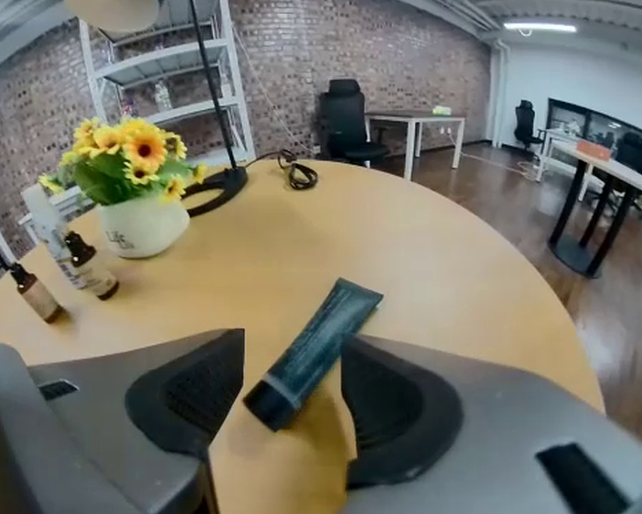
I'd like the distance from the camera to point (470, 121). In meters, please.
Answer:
Along the camera's viewing axis, point (470, 121) is 3.281 m out.
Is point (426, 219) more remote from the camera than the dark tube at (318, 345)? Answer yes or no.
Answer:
yes
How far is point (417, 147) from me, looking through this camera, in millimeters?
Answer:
Seen from the camera, point (417, 147) lies at a depth of 2880 mm.
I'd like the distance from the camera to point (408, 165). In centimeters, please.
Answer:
Point (408, 165) is at a depth of 206.4 cm.
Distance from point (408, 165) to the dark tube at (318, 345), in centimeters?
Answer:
Measured in 3D, the distance from the dark tube at (318, 345) to point (408, 165) is 240.8 cm.
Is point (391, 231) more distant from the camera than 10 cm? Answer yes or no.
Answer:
yes
